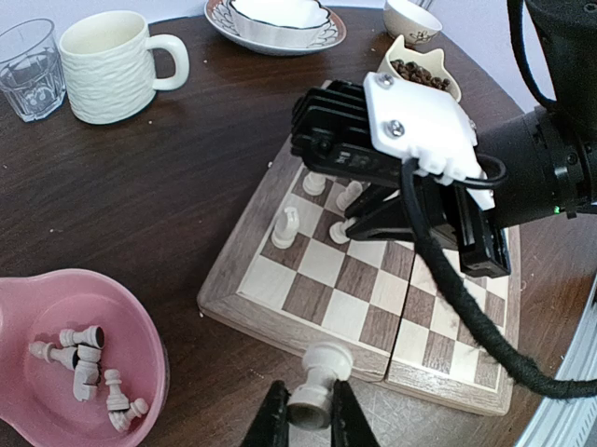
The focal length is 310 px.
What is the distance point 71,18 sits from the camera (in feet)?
0.92

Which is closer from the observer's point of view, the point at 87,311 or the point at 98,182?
the point at 87,311

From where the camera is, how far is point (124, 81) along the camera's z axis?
0.23m

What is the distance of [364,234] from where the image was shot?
0.20 m

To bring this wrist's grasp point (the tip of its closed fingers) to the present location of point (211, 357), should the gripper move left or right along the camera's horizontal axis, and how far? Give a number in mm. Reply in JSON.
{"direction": "left", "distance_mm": 70}

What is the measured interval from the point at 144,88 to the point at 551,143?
0.33 m

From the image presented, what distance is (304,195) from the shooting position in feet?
0.85

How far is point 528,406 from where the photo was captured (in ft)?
0.82

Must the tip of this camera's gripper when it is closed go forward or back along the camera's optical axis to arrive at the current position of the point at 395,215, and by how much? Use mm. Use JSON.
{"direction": "forward", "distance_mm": 80}

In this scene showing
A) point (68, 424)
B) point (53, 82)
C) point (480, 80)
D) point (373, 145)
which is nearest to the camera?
point (373, 145)

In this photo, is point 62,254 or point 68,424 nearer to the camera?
point 68,424

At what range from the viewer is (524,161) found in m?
0.12

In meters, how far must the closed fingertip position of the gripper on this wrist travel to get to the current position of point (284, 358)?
0.13

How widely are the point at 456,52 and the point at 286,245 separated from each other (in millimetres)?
653

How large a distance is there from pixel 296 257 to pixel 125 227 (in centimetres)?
14.3

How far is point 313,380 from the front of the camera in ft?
0.29

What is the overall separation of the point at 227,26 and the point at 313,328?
37.9 centimetres

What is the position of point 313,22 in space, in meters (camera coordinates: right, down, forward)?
(0.010, -0.307, 0.389)

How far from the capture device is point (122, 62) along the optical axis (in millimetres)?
219

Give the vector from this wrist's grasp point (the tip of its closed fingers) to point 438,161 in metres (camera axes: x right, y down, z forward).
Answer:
(0.046, -0.079, 0.012)

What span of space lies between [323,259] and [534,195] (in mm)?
154

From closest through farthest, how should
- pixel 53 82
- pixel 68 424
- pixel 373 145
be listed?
pixel 373 145 → pixel 68 424 → pixel 53 82

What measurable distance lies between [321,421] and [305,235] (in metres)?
0.18

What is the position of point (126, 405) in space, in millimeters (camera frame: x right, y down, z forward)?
(-115, 110, 157)

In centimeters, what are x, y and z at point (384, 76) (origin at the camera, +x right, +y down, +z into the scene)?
(3.1, -6.2, 11.3)

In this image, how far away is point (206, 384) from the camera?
0.645 feet
